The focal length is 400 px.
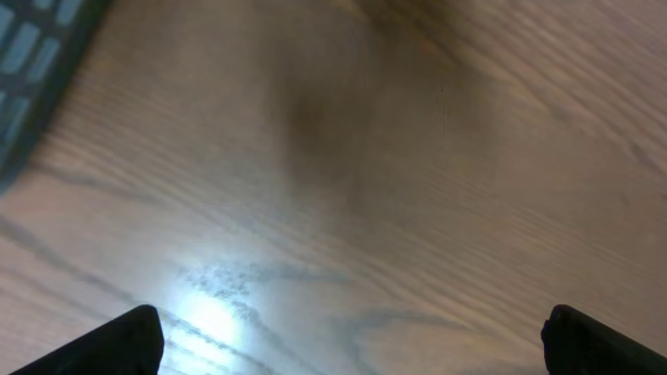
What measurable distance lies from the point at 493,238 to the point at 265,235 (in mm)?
174

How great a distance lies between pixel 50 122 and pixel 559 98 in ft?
1.224

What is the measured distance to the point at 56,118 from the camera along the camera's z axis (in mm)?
268

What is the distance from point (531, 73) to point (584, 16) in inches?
2.73

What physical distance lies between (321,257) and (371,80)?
135mm

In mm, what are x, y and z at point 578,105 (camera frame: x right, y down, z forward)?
(200, -67, 312)

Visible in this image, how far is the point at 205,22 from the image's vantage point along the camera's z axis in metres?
0.279

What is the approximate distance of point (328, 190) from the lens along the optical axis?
0.948 feet

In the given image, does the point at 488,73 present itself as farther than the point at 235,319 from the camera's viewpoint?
Yes

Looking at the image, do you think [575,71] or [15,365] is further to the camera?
[575,71]

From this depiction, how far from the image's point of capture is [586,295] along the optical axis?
31.3 cm

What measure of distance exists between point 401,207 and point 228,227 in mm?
126

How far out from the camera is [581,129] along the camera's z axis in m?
0.312

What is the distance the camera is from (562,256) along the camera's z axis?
0.310 metres

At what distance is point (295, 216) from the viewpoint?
0.286 meters

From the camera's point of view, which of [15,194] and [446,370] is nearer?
[15,194]

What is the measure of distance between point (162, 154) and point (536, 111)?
0.283 m

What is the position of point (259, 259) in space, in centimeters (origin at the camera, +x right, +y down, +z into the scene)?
(-5.2, 5.1, 28.3)

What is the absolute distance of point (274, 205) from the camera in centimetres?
28.4

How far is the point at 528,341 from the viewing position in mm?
307

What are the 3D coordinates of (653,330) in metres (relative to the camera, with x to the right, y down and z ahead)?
(0.271, 0.121, 0.320)
